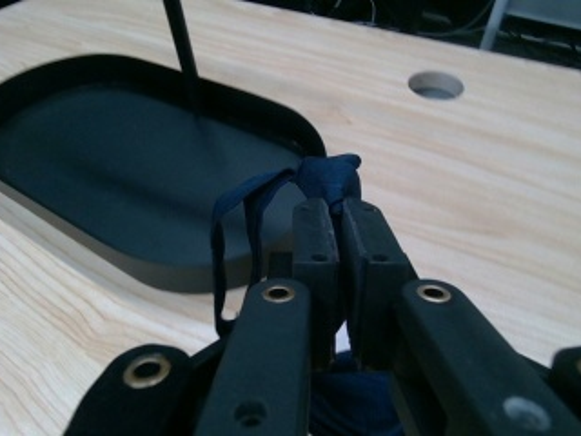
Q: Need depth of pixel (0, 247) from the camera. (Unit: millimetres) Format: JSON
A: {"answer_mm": 254}
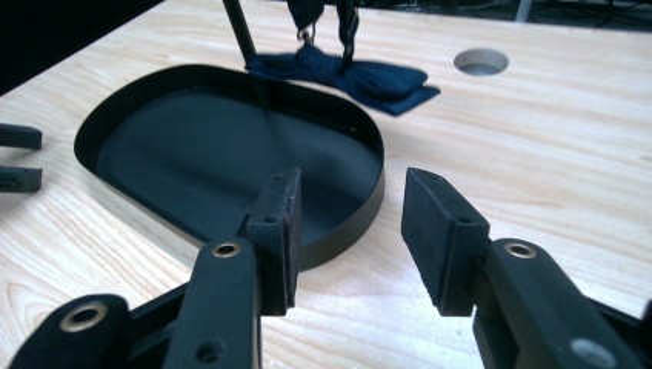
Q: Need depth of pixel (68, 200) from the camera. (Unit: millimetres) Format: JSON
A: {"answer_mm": 291}
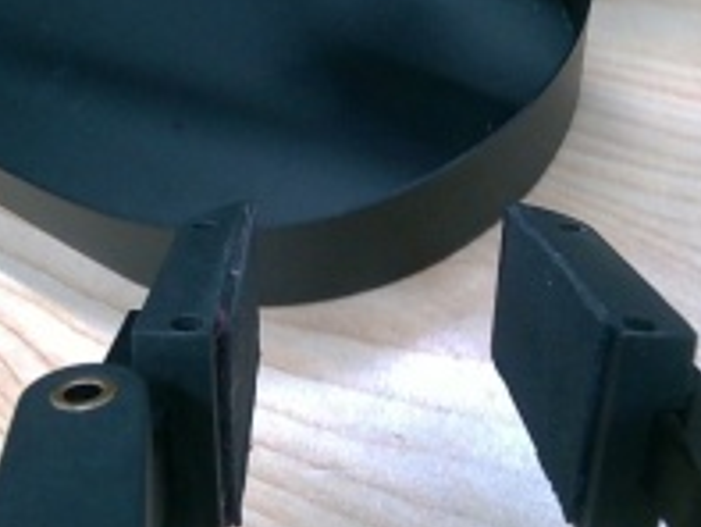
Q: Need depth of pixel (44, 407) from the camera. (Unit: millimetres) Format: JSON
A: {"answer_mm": 66}
